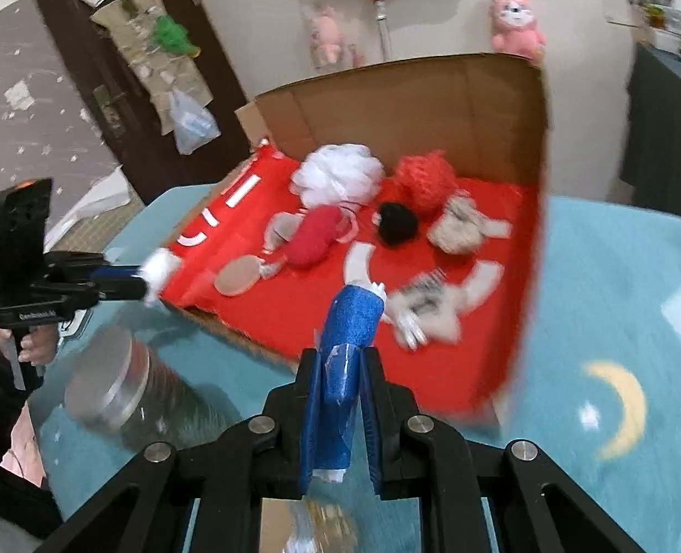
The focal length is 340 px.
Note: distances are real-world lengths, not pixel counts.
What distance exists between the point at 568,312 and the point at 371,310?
0.171 m

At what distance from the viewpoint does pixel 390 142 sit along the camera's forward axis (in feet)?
1.172

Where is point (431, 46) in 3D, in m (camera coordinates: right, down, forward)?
(0.341, -0.849, 1.009)

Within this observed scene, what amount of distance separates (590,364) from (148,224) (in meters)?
0.718

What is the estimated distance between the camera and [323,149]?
1.146ft

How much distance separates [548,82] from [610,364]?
116.0 cm

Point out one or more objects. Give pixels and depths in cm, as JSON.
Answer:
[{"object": "blue roll", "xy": [351, 339], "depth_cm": 12.2}]

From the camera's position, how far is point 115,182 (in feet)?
3.743

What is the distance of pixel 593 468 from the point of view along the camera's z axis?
128 mm

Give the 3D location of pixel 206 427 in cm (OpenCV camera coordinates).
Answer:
(-7.5, 8.5, 16.7)

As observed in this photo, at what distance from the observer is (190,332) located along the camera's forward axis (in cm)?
32.3

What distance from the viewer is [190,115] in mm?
1276

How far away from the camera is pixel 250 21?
1.249 m

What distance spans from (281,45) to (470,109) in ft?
4.697

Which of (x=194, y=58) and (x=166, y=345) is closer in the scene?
(x=166, y=345)

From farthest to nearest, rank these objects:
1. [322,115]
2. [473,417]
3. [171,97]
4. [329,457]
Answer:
[171,97] > [322,115] > [473,417] > [329,457]

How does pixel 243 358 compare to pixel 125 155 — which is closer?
pixel 243 358

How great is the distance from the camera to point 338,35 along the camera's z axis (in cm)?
110.0
